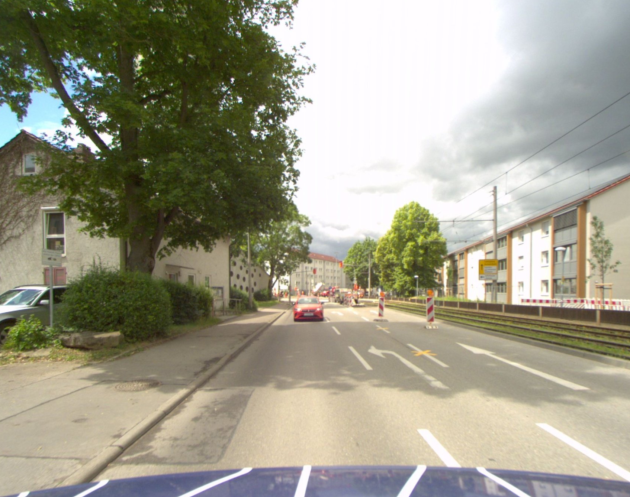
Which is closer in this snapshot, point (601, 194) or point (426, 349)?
point (426, 349)

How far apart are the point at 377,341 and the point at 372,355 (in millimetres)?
2625

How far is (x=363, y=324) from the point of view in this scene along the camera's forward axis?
17.9 metres

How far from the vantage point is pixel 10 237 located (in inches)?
607

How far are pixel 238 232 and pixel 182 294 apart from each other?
504cm

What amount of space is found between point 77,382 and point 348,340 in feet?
26.7

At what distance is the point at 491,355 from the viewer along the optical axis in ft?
27.8

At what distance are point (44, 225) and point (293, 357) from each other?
553 inches

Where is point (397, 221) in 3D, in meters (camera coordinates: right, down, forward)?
(14.48, -4.36, 61.59)

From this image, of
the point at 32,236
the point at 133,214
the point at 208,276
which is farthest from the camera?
the point at 208,276

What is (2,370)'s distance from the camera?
21.8ft

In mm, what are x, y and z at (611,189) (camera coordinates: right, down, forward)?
(20718, -3913, 24990)

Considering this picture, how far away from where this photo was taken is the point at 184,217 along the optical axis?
12.9 meters

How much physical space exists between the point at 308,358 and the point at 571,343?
8.75 meters

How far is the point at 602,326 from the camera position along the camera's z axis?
14.6 meters

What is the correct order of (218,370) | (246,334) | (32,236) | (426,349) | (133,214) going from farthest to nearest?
(32,236), (246,334), (133,214), (426,349), (218,370)

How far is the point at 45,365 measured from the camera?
6957 mm

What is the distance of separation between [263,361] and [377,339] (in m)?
5.15

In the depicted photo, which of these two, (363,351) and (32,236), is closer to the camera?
(363,351)

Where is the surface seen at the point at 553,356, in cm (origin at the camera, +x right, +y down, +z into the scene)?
(564, 258, 784)

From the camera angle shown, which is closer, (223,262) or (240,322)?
(240,322)

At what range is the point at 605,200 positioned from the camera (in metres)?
25.0

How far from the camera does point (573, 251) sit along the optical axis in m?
26.2
